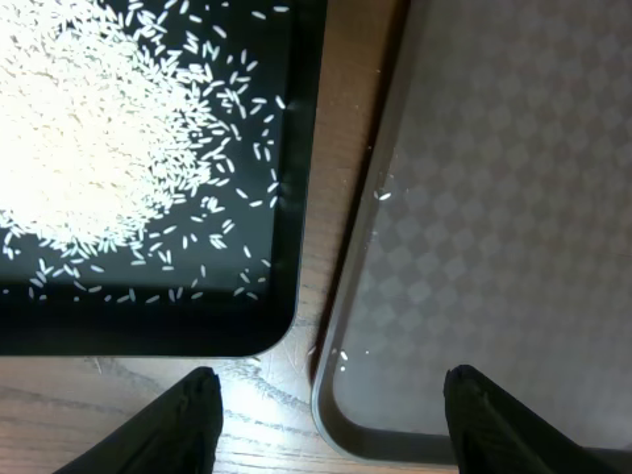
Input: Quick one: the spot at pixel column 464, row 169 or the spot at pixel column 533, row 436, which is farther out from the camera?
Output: The spot at pixel column 464, row 169
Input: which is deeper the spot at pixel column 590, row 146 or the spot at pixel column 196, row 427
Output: The spot at pixel column 590, row 146
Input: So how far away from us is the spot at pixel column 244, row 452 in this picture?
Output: 25 centimeters
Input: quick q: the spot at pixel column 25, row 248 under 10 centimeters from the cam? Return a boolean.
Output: False
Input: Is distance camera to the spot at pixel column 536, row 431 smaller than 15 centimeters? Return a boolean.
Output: True
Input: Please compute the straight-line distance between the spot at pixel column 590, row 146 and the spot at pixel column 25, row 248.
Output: 31 centimeters
